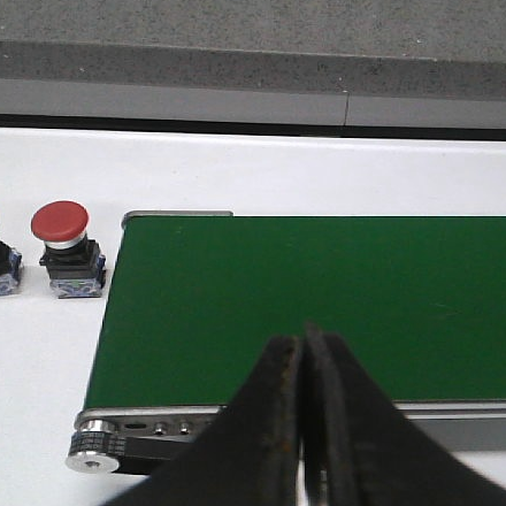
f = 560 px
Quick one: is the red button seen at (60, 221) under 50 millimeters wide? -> yes
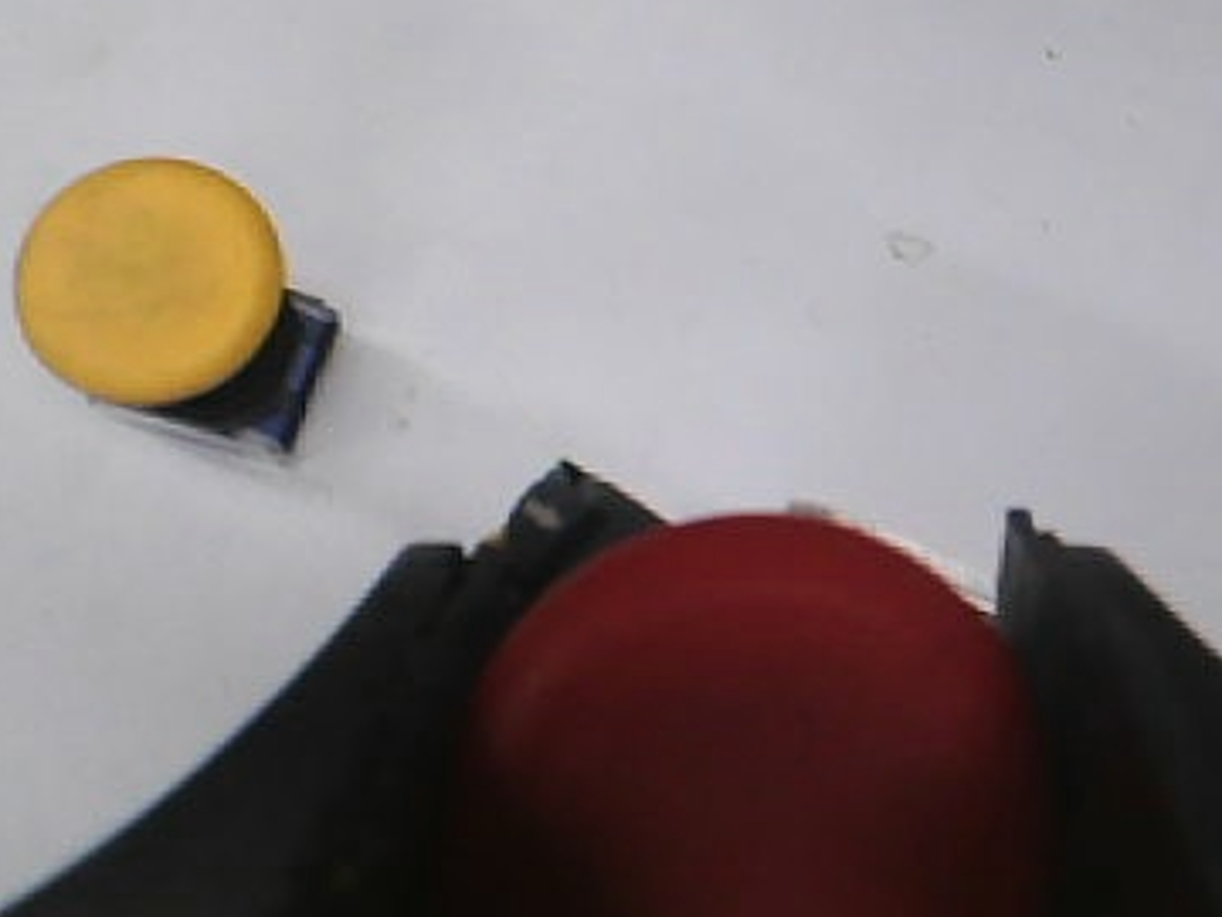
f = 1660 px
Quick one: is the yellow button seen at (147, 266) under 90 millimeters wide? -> yes
